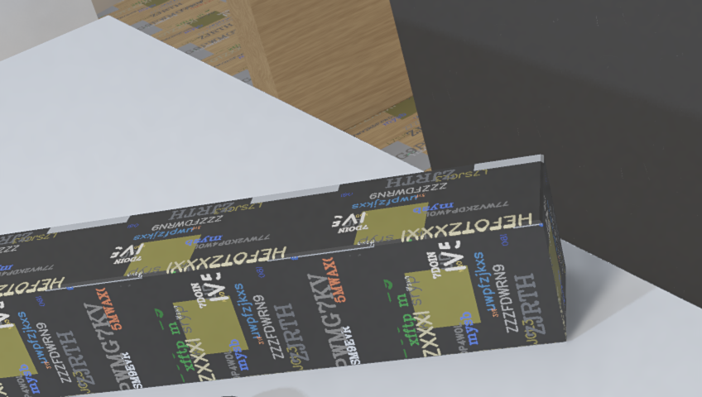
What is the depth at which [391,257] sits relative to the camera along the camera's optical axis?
34.0 centimetres

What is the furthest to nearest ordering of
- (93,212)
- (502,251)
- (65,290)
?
(93,212) > (65,290) > (502,251)

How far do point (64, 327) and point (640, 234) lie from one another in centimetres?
43.4

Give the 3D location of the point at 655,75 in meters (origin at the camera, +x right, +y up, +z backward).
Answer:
(0.162, 0.065, -0.639)

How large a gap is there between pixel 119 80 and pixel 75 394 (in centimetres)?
27.7

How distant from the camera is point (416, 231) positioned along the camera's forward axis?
0.339 meters

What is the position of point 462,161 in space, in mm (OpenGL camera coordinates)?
(80, 27, -869)

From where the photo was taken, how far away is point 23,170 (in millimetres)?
558

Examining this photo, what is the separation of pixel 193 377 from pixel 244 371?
0.056ft

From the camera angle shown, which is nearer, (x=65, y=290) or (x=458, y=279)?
(x=458, y=279)

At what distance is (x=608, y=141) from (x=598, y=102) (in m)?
0.025

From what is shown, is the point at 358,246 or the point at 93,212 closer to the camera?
the point at 358,246

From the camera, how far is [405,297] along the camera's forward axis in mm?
347

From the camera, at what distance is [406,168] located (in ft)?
1.526

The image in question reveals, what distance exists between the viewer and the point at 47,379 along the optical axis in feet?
1.259

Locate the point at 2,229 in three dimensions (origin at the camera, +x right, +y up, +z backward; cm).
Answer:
(-14.8, -1.3, -50.9)

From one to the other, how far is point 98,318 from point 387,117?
2.134 m

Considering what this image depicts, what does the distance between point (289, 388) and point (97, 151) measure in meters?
0.231

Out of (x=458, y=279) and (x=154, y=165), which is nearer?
(x=458, y=279)

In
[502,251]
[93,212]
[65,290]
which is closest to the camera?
[502,251]

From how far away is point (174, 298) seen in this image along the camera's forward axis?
35.9 cm

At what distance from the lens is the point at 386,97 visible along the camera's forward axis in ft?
8.215

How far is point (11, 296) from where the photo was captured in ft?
1.208
